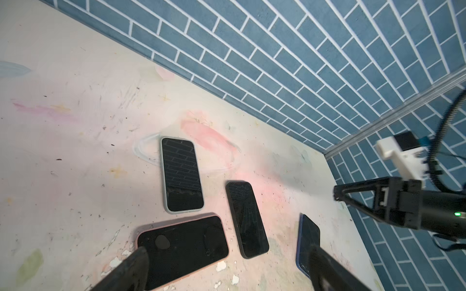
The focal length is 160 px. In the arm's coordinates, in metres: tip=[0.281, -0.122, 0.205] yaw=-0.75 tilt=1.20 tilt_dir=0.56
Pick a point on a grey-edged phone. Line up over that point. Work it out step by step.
Grey-edged phone: pixel (182, 177)
Where the gripper would land: (144, 278)
Offset right in the image ~ 0.024 m
Offset up in the image ~ 0.151 m
Image right, in the arm's axes = (cos(yaw), sin(yaw)) = (cos(-0.75), sin(-0.75)) = (0.732, -0.682)
Image up, in the arm's axes = (-sin(yaw), cos(yaw)) = (0.682, 0.732)
Move = offset right * image right + offset up * image up = 0.024 * (0.732, -0.682) + 0.151 * (0.682, 0.732) = (0.121, 0.094) m
Goal = tip + move = (0.281, -0.122) + (0.121, 0.094) = (0.402, -0.028) m
Length of the move = sqrt(0.121**2 + 0.094**2) = 0.153 m
Lined up already (within 0.02 m)? 0.153 >= 0.02, so no
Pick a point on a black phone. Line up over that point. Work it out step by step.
Black phone: pixel (245, 219)
Where the gripper would land: (144, 278)
Offset right in the image ~ 0.177 m
Offset up in the image ~ 0.103 m
Image right, in the arm's axes = (cos(yaw), sin(yaw)) = (cos(-0.75), sin(-0.75)) = (0.732, -0.682)
Image up, in the arm's axes = (-sin(yaw), cos(yaw)) = (0.682, 0.732)
Move = offset right * image right + offset up * image up = 0.177 * (0.732, -0.682) + 0.103 * (0.682, 0.732) = (0.200, -0.045) m
Goal = tip + move = (0.281, -0.122) + (0.200, -0.045) = (0.481, -0.167) m
Length of the move = sqrt(0.200**2 + (-0.045)**2) = 0.205 m
Lined up already (within 0.02 m)? 0.205 >= 0.02, so no
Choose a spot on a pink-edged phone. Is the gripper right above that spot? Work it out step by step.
Pink-edged phone: pixel (182, 248)
Where the gripper would land: (144, 278)
Offset right in the image ~ 0.044 m
Offset up in the image ~ 0.037 m
Image right, in the arm's axes = (cos(yaw), sin(yaw)) = (cos(-0.75), sin(-0.75)) = (0.732, -0.682)
Image up, in the arm's axes = (-sin(yaw), cos(yaw)) = (0.682, 0.732)
Move = offset right * image right + offset up * image up = 0.044 * (0.732, -0.682) + 0.037 * (0.682, 0.732) = (0.057, -0.003) m
Goal = tip + move = (0.281, -0.122) + (0.057, -0.003) = (0.338, -0.125) m
Length of the move = sqrt(0.057**2 + (-0.003)**2) = 0.057 m
Lined up (within 0.02 m)? 0.057 >= 0.02, so no
